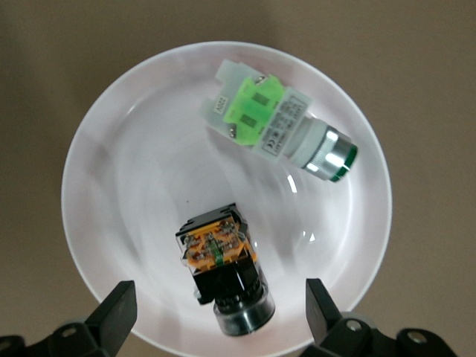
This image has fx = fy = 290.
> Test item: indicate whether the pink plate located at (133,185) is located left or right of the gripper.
Left, as far as I can tell.
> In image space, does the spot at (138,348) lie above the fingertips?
No.
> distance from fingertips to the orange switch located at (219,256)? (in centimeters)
2.0 centimeters, roughly.
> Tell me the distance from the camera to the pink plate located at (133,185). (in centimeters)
Around 17.7 centimeters.
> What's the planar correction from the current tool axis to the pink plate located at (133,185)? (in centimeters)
Move the gripper 5.4 centimeters to the left and 5.4 centimeters up.
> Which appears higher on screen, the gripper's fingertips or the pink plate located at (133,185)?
The pink plate located at (133,185) is higher in the image.
